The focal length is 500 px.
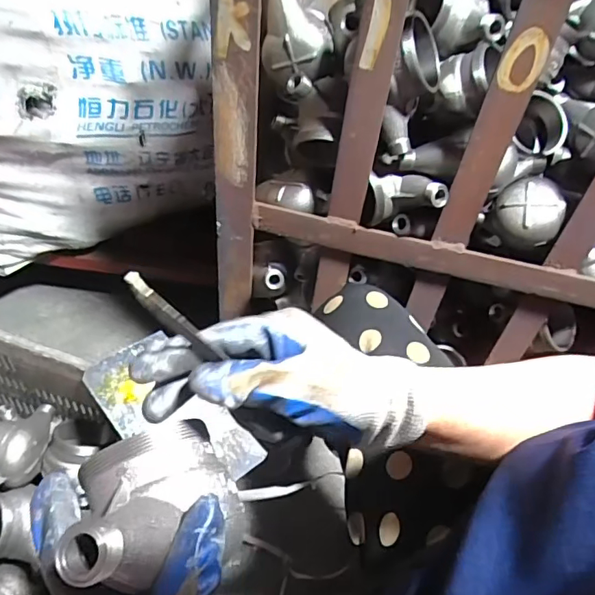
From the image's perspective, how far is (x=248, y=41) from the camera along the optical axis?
0.492 m

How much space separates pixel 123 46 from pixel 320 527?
0.786 m

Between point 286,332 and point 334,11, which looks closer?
point 286,332

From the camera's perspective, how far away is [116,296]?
1085 millimetres

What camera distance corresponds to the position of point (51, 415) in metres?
0.738

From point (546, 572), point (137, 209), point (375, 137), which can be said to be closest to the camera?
point (546, 572)

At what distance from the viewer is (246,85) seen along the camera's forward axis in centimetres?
52.6

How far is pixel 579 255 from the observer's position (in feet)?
1.863

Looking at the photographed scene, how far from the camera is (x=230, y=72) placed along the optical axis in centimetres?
52.0

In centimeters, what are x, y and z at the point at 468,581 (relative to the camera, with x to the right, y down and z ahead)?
(8.2, 13.6, 24.0)

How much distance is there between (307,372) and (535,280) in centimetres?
42.8

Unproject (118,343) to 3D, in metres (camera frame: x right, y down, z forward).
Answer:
(-0.363, 0.092, 1.017)

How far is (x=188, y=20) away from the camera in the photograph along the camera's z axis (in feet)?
2.496

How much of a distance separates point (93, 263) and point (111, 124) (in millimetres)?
315

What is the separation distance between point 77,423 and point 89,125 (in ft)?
1.498

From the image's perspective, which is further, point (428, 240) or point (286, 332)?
point (428, 240)

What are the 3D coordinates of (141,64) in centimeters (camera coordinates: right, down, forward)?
(-23.7, -35.4, 76.5)

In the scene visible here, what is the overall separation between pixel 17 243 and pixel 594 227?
0.910m

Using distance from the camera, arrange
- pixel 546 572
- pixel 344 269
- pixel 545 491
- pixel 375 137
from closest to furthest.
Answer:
pixel 546 572 → pixel 545 491 → pixel 375 137 → pixel 344 269

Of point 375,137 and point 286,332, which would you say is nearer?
point 286,332

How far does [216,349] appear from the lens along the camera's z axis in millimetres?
285

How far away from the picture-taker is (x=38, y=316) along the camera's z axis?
1.036 m

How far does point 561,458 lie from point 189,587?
0.628 ft
